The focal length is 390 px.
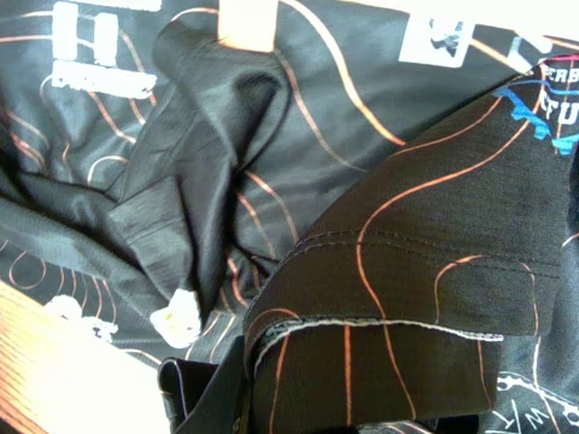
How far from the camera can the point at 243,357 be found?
0.079 m

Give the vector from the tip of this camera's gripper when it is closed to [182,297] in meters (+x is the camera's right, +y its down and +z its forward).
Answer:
(-0.042, 0.001, 0.077)

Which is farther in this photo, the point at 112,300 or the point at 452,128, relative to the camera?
the point at 112,300

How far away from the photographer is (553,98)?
0.130m

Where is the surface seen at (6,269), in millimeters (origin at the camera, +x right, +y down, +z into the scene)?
(-188, 35, 247)

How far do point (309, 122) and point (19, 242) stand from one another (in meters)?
0.167

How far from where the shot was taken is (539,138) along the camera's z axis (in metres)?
0.129

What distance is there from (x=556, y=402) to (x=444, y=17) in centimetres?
15.5

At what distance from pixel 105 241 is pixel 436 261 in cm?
16.7

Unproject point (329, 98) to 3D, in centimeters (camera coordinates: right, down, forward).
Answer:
(1.7, -5.0, 16.6)

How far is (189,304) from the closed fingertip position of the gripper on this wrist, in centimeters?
8.5

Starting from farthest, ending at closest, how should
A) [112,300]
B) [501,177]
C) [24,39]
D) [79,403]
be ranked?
[79,403]
[112,300]
[24,39]
[501,177]

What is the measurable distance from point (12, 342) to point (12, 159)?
0.148m

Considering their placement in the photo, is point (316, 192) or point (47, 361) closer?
point (316, 192)

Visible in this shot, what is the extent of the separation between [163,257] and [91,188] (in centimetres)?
6.5

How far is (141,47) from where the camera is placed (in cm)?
17.9

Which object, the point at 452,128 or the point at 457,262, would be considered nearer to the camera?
the point at 457,262

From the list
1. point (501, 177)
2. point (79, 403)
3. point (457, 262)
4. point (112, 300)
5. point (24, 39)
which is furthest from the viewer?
point (79, 403)

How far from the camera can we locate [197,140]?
17.4 cm

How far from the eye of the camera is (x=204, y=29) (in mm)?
170

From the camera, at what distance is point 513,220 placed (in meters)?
0.113

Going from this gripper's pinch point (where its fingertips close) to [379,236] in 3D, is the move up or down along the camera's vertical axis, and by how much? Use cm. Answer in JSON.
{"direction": "up", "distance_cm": 3.0}

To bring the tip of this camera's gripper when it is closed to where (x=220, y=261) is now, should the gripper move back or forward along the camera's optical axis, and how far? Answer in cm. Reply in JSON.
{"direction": "forward", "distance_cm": 8.2}

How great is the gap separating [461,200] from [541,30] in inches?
3.09

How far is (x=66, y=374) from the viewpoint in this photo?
0.262 meters

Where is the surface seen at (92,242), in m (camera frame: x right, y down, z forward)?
(-0.100, 0.013, 0.192)

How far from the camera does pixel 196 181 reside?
173 mm
